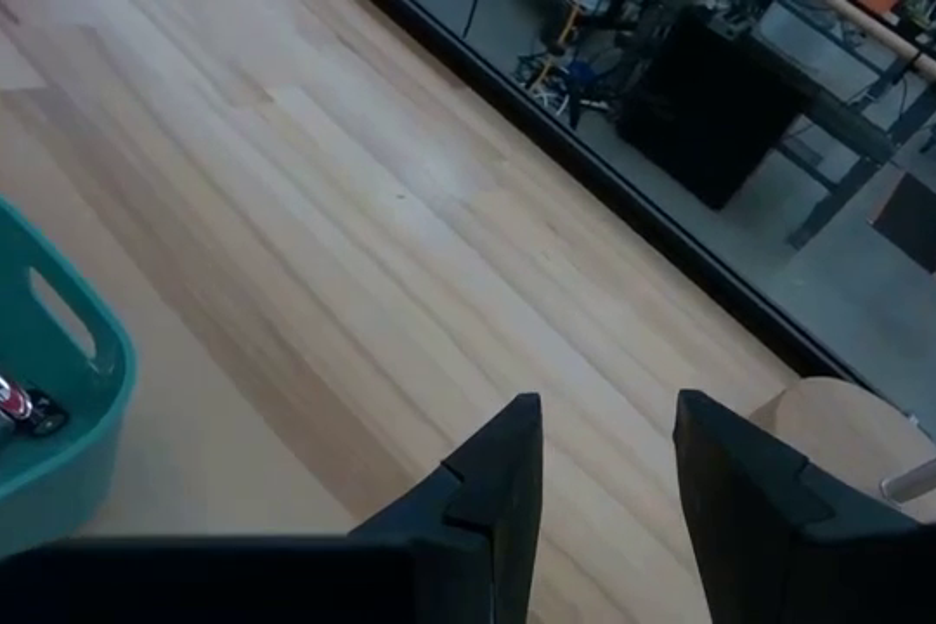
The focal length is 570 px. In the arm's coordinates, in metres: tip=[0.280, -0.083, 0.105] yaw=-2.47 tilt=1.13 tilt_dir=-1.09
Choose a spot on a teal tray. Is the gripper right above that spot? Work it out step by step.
Teal tray: at (49, 474)
Where the gripper would land: (437, 597)
Offset right in the image ≈ -0.102 m
Offset up in the image ≈ -0.002 m
Image right, in the arm's axes = (cos(yaw), sin(yaw)) = (cos(-2.47), sin(-2.47)) = (-0.783, -0.622)
Image up, in the arm's axes = (-sin(yaw), cos(yaw)) = (0.622, -0.783)
Move = offset right × image right + offset up × image up = -0.102 × (-0.783, -0.622) + (-0.002) × (0.622, -0.783) = (0.079, 0.065) m
Goal = tip + move = (0.280, -0.083) + (0.079, 0.065) = (0.359, -0.018) m
Distance to move = √(0.079² + 0.065²) = 0.102 m
Lined up (within 0.02 m)? 0.102 ≥ 0.02, so no
